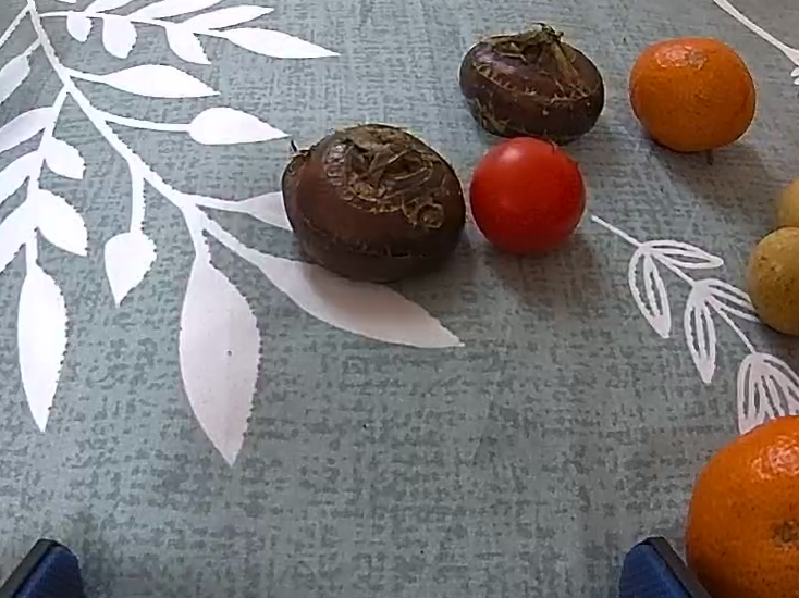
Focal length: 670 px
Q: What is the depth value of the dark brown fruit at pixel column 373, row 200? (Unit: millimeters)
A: I'd estimate 140 mm.
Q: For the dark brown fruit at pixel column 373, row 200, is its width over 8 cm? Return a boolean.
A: false
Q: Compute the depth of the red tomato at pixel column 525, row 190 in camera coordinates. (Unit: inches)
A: Roughly 5.6 in from the viewpoint.
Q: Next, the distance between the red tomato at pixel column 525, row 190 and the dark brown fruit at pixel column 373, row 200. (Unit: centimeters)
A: It comes to 3.4 cm.
